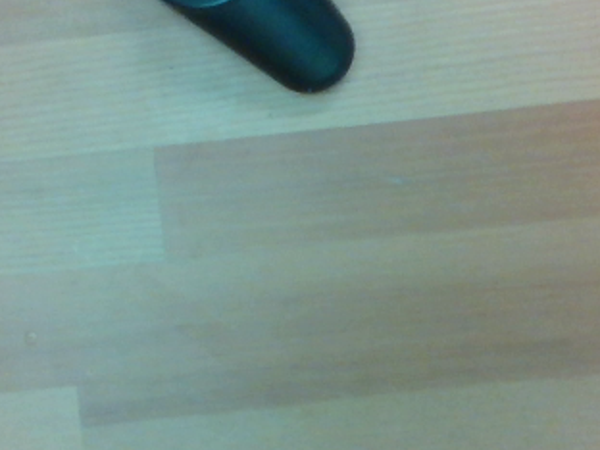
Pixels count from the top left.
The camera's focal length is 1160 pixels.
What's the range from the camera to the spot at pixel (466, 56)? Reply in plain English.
Estimated at 43.3 cm.
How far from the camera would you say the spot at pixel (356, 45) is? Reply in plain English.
43.2 cm from the camera.
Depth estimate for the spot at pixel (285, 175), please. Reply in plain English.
About 43.3 cm.
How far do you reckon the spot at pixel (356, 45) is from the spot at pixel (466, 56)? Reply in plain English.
Estimated: 4.0 cm.
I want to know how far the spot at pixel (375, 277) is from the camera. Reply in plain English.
That's 43.5 cm.
